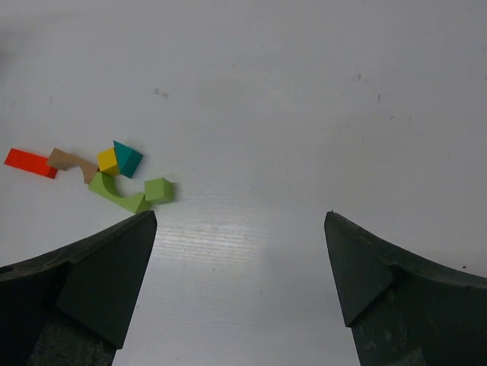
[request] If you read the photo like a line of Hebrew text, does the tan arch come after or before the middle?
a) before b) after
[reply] b
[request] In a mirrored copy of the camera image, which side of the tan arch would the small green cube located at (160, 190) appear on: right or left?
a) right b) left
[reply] b
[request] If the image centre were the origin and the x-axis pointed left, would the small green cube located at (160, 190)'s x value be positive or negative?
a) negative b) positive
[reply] b
